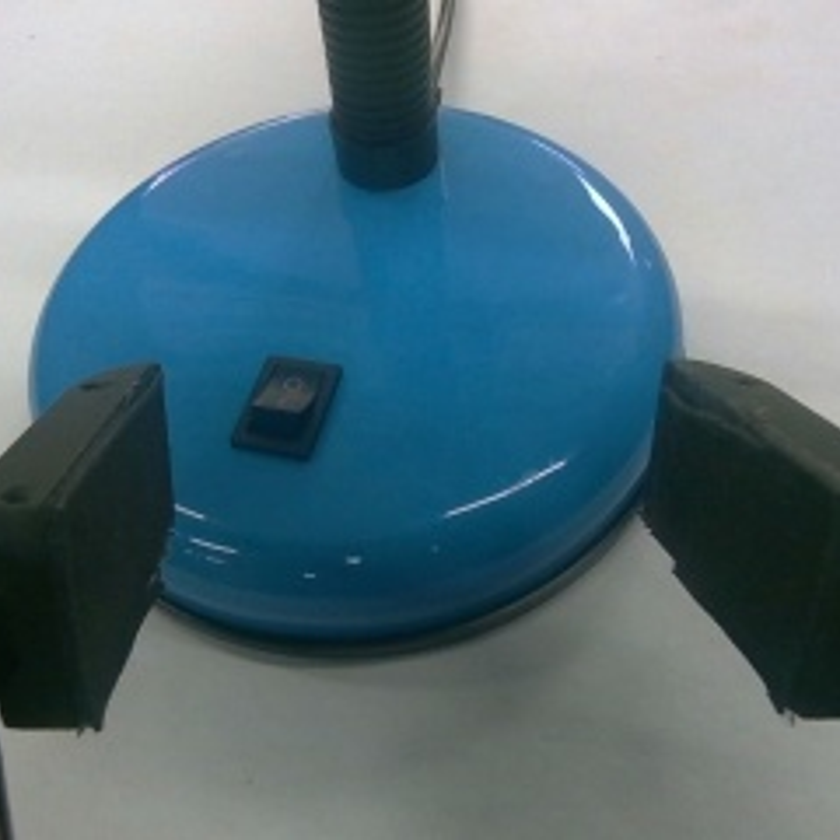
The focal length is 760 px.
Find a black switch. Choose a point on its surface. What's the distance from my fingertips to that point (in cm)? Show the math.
Where the fingertips would meet: at (415, 463), depth ≈ 11.2 cm
Black switch: at (281, 418), depth ≈ 13.8 cm
Ahead = object depth - fingertip depth = 13.8 - 11.2 = 2.6 cm
Right of the fingertips ≈ -2.2 cm
Down from the fingertips ≈ -0.7 cm
Total distance = √(ahead² + right² + down²) = √(2.6² + (-2.2)² + (-0.7)²) = 3.5 cm
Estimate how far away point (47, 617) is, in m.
0.07
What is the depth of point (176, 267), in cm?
16.6
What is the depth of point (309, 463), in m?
0.14
